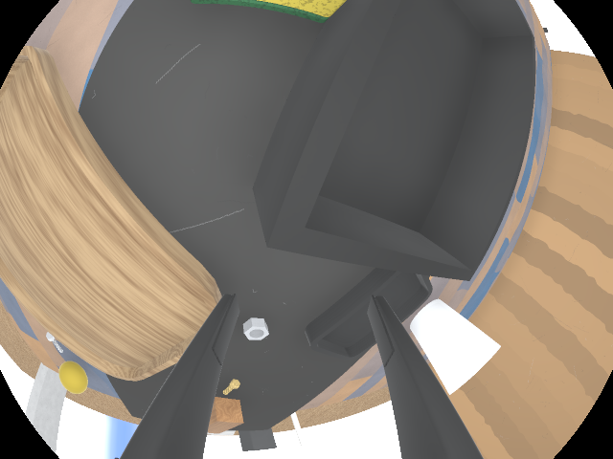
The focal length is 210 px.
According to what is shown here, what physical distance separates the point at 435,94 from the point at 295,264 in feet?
0.478

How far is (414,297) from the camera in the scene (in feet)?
0.595

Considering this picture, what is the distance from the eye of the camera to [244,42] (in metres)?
0.066

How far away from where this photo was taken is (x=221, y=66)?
6.8 centimetres

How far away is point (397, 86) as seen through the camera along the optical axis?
92 mm

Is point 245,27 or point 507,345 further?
point 507,345

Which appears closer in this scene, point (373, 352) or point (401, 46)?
point (401, 46)

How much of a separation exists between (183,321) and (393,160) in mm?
171

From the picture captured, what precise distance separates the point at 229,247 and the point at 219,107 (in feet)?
0.235

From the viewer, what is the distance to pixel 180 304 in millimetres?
111

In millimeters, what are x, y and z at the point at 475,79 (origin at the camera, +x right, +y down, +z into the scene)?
(140, -124, 101)

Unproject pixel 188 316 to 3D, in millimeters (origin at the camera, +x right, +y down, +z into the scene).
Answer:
(-79, 59, 117)

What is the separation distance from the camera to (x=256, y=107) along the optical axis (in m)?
0.082

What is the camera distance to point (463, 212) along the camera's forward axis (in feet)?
0.372

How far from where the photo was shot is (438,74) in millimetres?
93

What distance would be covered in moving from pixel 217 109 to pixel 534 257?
0.564m

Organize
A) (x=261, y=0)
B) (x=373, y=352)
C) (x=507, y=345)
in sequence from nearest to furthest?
1. (x=261, y=0)
2. (x=373, y=352)
3. (x=507, y=345)
